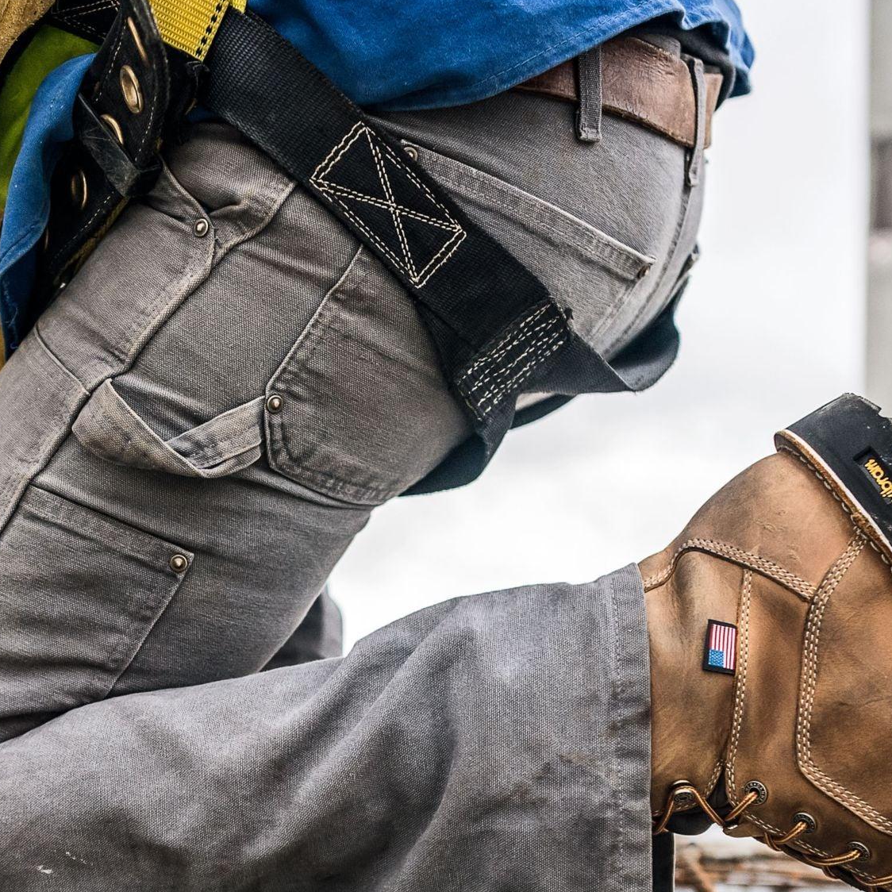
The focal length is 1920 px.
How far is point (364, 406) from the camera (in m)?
0.831
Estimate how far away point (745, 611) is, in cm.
74.8
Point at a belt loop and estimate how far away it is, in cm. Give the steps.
Position in the image: (698, 119)
Endpoints: (697, 59), (697, 186)
Span in pixels = 186 − 59 = 127 px
Physical span ≈ 5.9 cm
Distance from the camera = focal length × physical span ÷ span in pixels = 1920 × 5.9 ÷ 127 = 89.2 cm
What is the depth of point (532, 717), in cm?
72.9
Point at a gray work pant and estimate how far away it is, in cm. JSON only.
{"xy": [209, 570], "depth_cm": 83.8}
